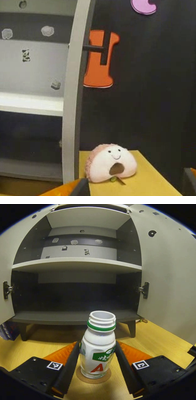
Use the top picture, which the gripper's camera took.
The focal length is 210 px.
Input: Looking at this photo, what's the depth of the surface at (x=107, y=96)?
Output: around 99.5 centimetres
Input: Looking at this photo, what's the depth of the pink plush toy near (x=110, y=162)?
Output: around 72.4 centimetres
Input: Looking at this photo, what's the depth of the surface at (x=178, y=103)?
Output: around 107.2 centimetres
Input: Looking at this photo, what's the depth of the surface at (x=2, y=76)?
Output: around 73.6 centimetres
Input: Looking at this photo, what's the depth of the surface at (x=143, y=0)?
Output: around 95.6 centimetres
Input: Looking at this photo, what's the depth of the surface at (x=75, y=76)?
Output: around 22.9 centimetres
